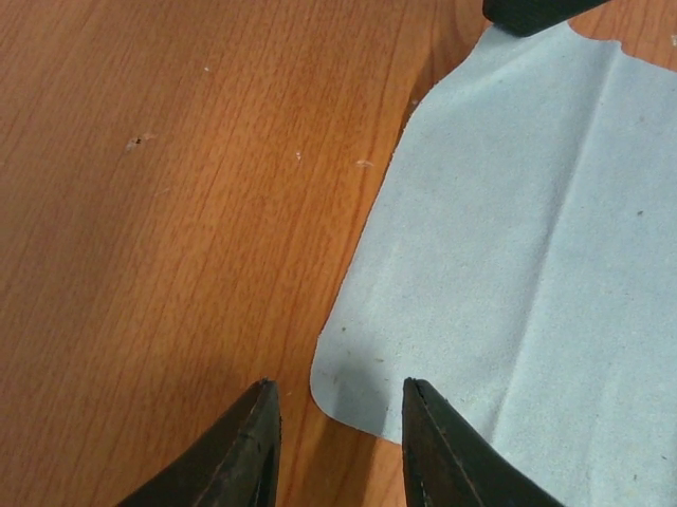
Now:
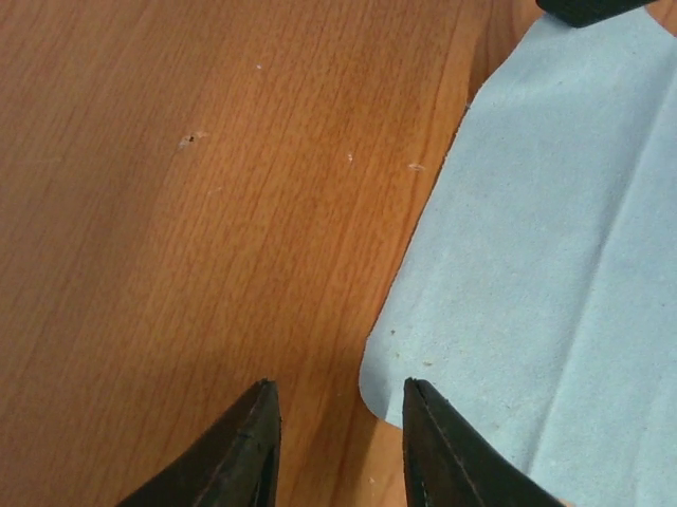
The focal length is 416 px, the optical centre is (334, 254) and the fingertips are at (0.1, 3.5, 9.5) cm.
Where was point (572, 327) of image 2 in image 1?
[524, 318]
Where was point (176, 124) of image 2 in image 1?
[122, 126]
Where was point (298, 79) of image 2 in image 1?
[246, 80]
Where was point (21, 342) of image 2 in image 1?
out of view
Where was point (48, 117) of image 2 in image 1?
out of view
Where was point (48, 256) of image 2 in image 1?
out of view
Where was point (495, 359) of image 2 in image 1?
[448, 353]
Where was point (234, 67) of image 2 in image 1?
[181, 69]
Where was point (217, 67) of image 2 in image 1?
[164, 69]
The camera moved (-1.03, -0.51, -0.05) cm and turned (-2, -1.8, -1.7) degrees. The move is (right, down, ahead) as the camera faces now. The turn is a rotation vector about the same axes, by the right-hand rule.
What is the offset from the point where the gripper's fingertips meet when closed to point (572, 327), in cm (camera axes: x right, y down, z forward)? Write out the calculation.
Match in image 1: (524, 318)
Lens distortion: small
Corrected for the turn = (524, 318) rotated by (2, 1.8, 1.7) degrees = (537, 310)
Parallax in x = 537 − 572 = -35 px
Pixels from centre = 537 − 334 = 203 px
Depth = (focal length × move right − pixels from centre × move ahead) ÷ parallax = (416 × (-1.03) − 203 × (-0.05)) ÷ (-35) = (-428.48 − (-10.15)) ÷ (-35) = -418.33 ÷ (-35) = 12.0 cm
Right of the camera = (x − centre x) × depth ÷ focal length = (572 − 334) × 12.0 ÷ 416 = 6.9 cm
Down from the camera = (y − centre y) × depth ÷ focal length = (327 − 254) × 12.0 ÷ 416 = 2.1 cm
From the fingertips = (right, down, depth) − fingertips = (6.9, 2.1, 12.0) − (0.1, 3.5, 9.5) = (6.8, -1.4, 2.5) cm
Between the fingers? no
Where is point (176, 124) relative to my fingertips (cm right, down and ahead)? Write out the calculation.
Match in image 1: (122, 126)
Lens distortion: small
Corrected for the turn = (122, 126) rotated by (2, 1.8, 1.7) degrees = (140, 106)
Parallax in x = 140 − 176 = -36 px
Pixels from centre = 140 − 334 = -194 px
Depth = (focal length × move right − pixels from centre × move ahead) ÷ parallax = (416 × (-1.03) − (-194) × (-0.05)) ÷ (-36) = (-428.48 − 9.7) ÷ (-36) = -438.18 ÷ (-36) = 12.2 cm
Right of the camera = (x − centre x) × depth ÷ focal length = (176 − 334) × 12.2 ÷ 416 = -4.6 cm
Down from the camera = (y − centre y) × depth ÷ focal length = (124 − 254) × 12.2 ÷ 416 = -3.8 cm
From the fingertips = (right, down, depth) − fingertips = (-4.6, -3.8, 12.2) − (0.1, 3.5, 9.5) = (-4.7, -7.3, 2.7) cm
Between the fingers? no
